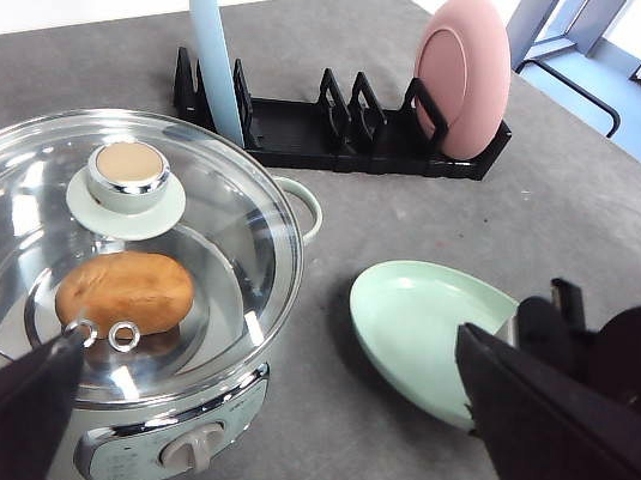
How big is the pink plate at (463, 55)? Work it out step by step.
Physical size ≈ 17.5 cm
Edge pixels: (443, 5), (491, 139)
Size in the image = √((491 − 443)² + (139 − 5)²) = 142 px
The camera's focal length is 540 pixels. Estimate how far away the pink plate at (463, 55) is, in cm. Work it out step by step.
Distance from the camera = focal length × physical size ÷ size in the image = 540 × 17.5 ÷ 142 = 66.5 cm
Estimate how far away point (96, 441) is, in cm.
29.2
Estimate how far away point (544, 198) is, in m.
0.743
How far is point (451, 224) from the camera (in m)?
0.659
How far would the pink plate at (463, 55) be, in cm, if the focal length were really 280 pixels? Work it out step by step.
Distance from the camera = focal length × physical size ÷ size in the image = 280 × 17.5 ÷ 142 = 34.5 cm
